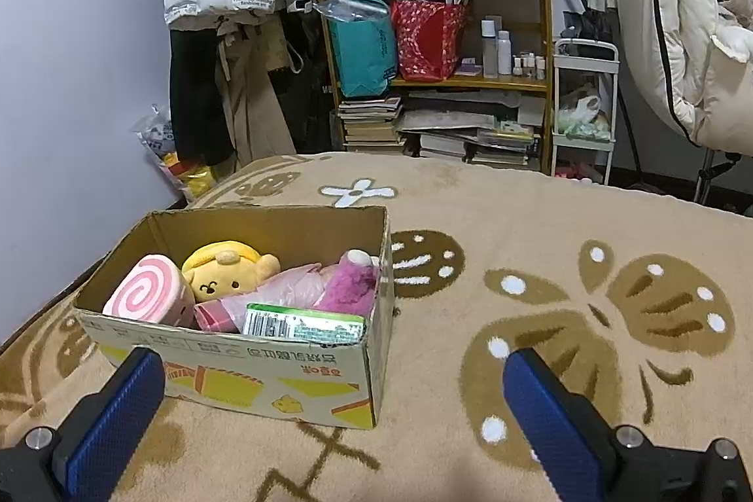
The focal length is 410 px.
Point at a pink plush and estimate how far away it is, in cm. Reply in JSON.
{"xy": [352, 289], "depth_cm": 29.6}
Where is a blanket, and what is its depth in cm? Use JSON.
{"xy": [537, 259], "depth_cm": 40.9}
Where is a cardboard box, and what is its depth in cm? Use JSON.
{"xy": [315, 383], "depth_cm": 25.4}
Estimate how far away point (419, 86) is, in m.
1.192
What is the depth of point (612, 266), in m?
0.374
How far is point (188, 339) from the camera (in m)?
0.250
